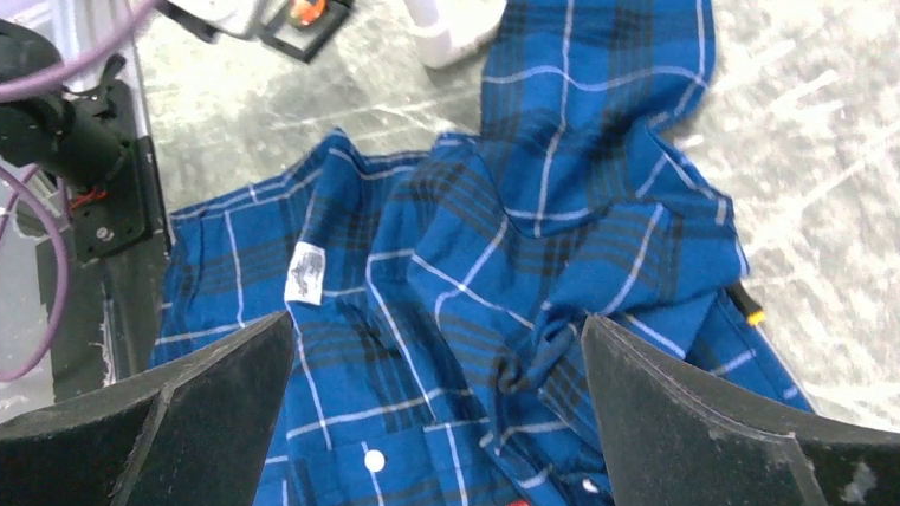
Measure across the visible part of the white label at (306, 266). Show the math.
True span ≈ 4.4 cm
Endpoints: (302, 302), (310, 243)
Span in the image = √((310 − 302)² + (302 − 243)²) = 60 px
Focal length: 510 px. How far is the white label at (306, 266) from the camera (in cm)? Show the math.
Distance from the camera = focal length × true span ÷ span in the image = 510 × 4.4 ÷ 60 = 37.4 cm
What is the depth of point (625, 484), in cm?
11.2
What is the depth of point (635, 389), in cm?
10.4
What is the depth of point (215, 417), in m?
0.101
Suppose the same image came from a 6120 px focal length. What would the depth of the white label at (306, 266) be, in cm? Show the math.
Distance from the camera = focal length × true span ÷ span in the image = 6120 × 4.4 ÷ 60 = 448.8 cm
